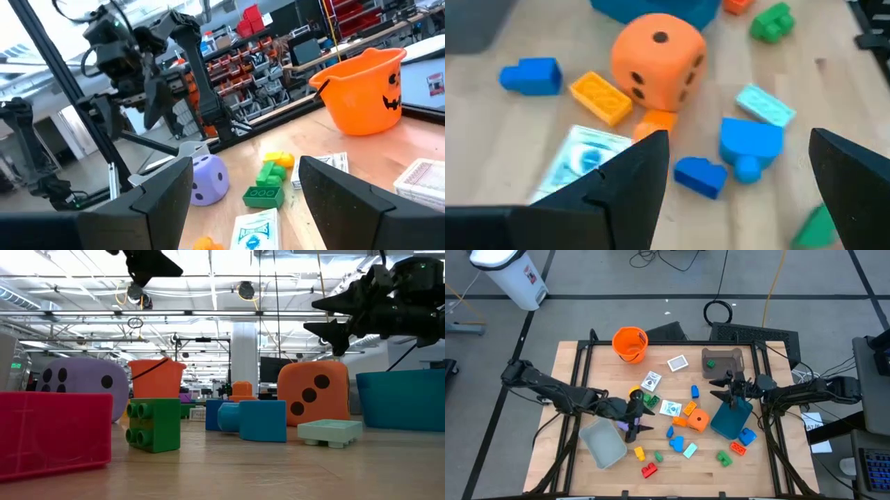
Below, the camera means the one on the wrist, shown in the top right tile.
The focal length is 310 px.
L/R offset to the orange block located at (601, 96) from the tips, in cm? left by 12.9 centimetres
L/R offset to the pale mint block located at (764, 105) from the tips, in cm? right by 5.4 centimetres
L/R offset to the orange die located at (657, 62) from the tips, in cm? left by 6.0 centimetres
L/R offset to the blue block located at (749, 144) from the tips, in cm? right by 2.9 centimetres
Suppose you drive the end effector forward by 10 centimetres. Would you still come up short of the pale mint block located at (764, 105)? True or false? true
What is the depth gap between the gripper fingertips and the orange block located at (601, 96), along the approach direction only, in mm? 213 millimetres
